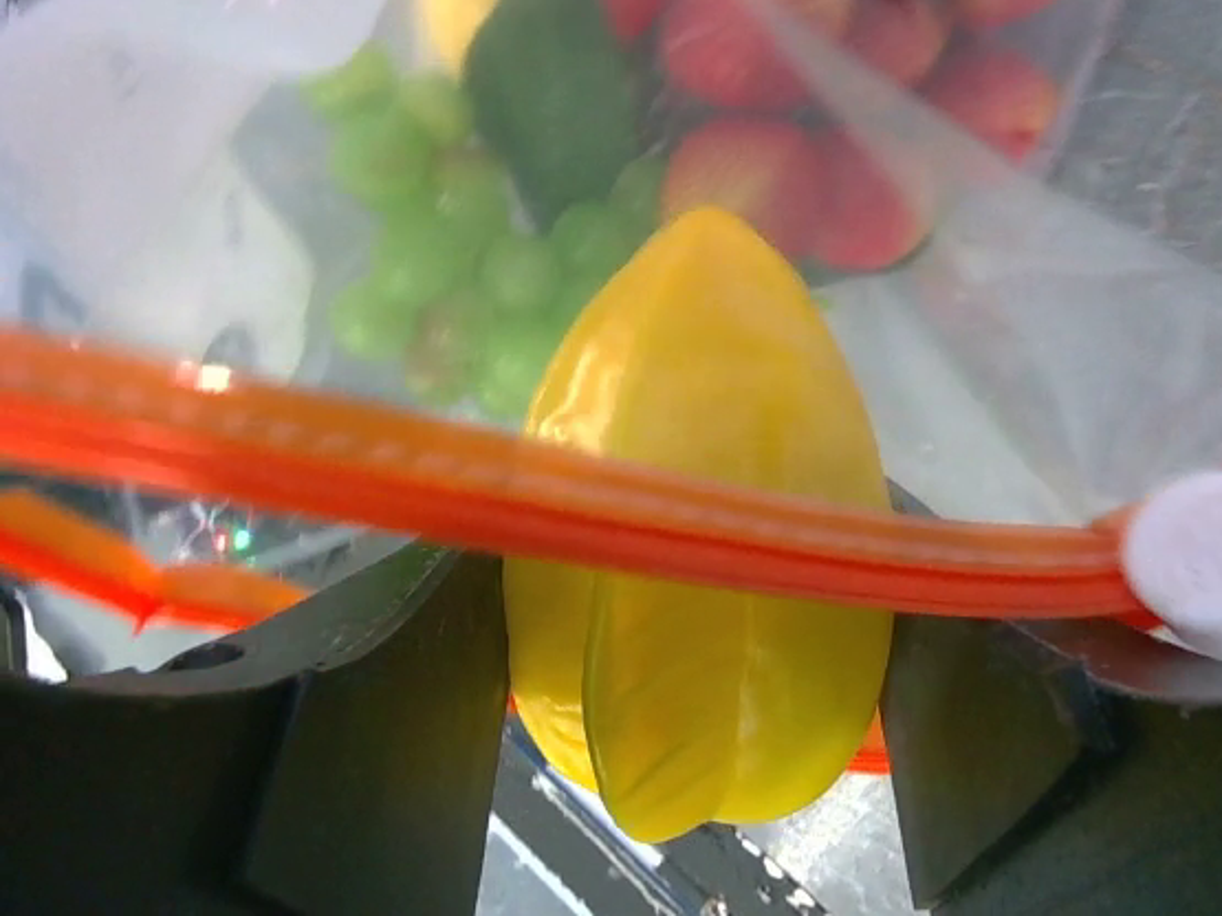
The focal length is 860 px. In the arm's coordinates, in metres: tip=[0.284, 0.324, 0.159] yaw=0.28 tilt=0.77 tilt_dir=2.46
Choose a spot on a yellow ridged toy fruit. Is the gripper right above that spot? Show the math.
Yellow ridged toy fruit: pixel (701, 685)
Where the gripper would land: (693, 487)
Gap right in the picture ~ 0.024 m
Gap up in the picture ~ -0.007 m
Picture right, in the arm's axes = (cos(yaw), sin(yaw)) = (cos(0.28), sin(0.28)) = (0.961, 0.276)
Picture up, in the arm's axes = (-sin(yaw), cos(yaw)) = (-0.276, 0.961)
Move = gap right * picture right + gap up * picture up = 0.024 * (0.961, 0.276) + (-0.007) * (-0.276, 0.961) = (0.025, 0.000) m
Goal = tip + move = (0.284, 0.324) + (0.025, 0.000) = (0.309, 0.324) m
Length of the move = sqrt(0.025**2 + 0.000**2) = 0.025 m
Lined up (within 0.02 m)? 0.025 >= 0.02, so no
